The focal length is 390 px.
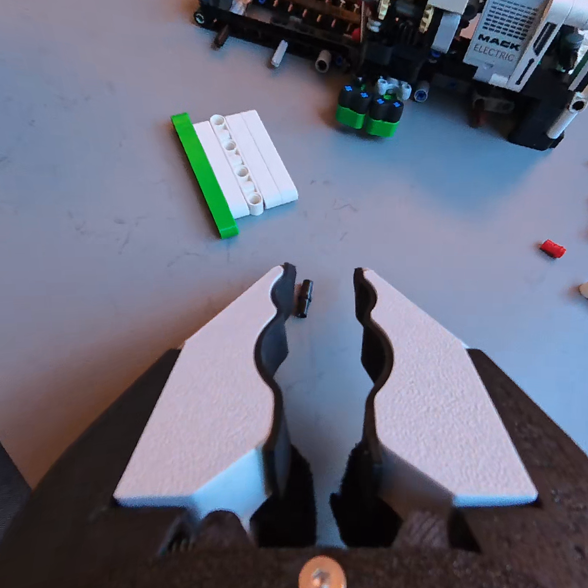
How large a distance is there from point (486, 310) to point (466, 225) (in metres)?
0.045

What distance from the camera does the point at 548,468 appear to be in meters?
0.062

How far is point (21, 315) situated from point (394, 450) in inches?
6.16

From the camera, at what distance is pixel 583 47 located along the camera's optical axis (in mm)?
176

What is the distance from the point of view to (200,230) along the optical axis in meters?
0.181

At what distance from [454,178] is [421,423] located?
163 millimetres

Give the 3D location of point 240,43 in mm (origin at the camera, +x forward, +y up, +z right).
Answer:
(231, 139, -28)

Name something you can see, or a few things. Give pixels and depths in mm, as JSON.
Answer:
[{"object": "grey table", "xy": [13, 97], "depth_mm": 207}, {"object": "green beam", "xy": [205, 175], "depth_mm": 184}, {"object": "small black pin", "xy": [304, 298], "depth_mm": 164}]

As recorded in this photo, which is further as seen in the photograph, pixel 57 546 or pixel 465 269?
pixel 465 269

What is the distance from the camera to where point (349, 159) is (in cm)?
20.1

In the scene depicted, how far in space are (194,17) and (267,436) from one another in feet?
0.794

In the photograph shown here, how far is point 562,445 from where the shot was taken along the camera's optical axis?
0.065 m

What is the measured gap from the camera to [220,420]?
0.077 m

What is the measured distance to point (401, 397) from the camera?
79 millimetres

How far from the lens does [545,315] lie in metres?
0.169

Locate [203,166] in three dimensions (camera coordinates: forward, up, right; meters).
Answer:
(0.186, 0.057, -0.039)
